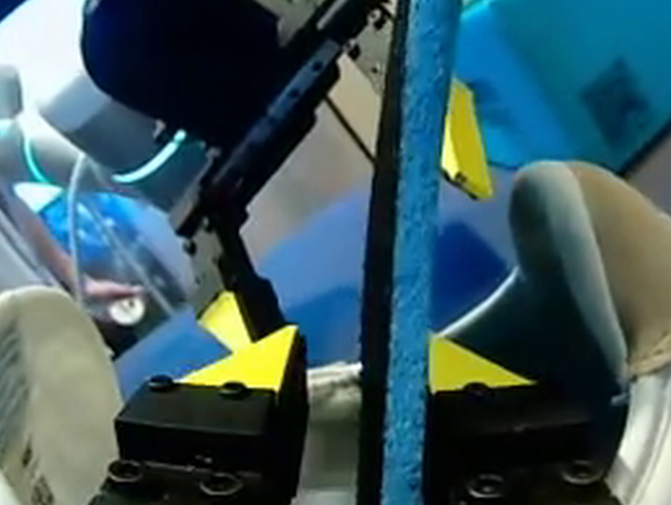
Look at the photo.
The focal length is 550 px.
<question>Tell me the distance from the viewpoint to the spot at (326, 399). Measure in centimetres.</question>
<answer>Around 14.3 centimetres.</answer>
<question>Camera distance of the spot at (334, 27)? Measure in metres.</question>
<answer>Around 0.193 metres.</answer>
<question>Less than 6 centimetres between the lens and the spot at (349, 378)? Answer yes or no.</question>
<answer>No.</answer>
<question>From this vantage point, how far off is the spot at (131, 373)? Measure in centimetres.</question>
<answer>Around 77.7 centimetres.</answer>
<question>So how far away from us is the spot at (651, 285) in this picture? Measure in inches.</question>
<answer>Around 3.3 inches.</answer>
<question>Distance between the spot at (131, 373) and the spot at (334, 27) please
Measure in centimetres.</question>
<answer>Around 71.3 centimetres.</answer>
